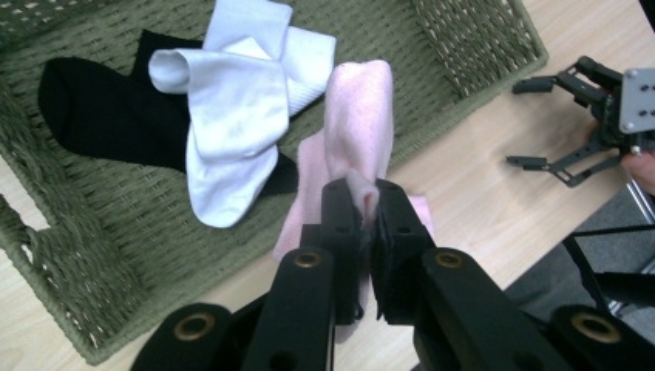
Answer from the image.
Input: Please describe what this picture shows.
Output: A black gripper holds a pink cloth item at the edge of a green woven basket containing white and black socks, while another gripper is visible on the right.
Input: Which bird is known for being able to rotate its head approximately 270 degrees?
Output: The owl.
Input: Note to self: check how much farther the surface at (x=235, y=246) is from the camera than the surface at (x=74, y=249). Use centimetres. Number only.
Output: 8.6
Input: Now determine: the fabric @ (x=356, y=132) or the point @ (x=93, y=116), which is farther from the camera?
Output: point @ (x=93, y=116)
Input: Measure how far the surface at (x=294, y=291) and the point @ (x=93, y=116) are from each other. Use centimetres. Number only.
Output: 30.0
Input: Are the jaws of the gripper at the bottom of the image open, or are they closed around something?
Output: The jaws are closed around a piece of pink fabric.
